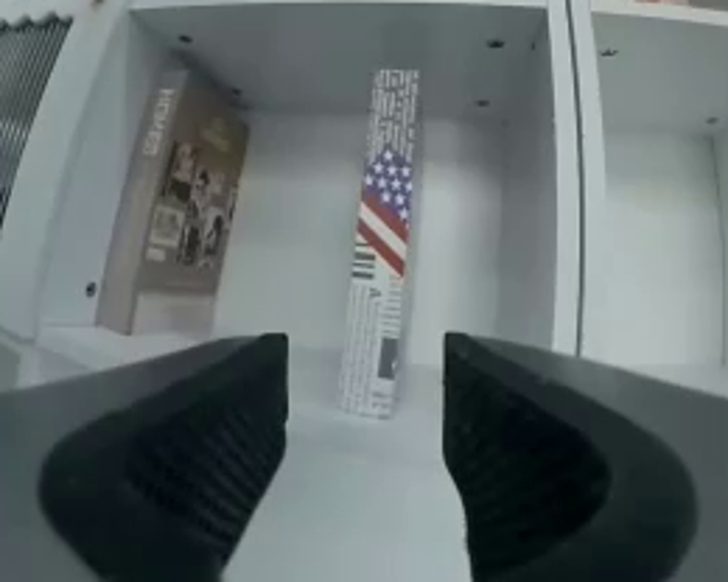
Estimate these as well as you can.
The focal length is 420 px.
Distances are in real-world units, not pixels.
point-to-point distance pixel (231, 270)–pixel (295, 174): 0.147 m
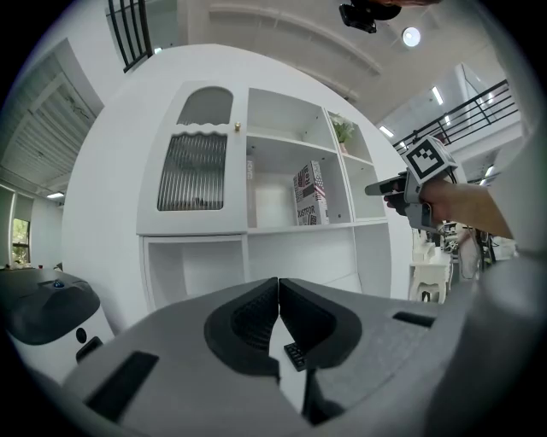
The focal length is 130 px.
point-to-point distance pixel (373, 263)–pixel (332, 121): 0.805 m
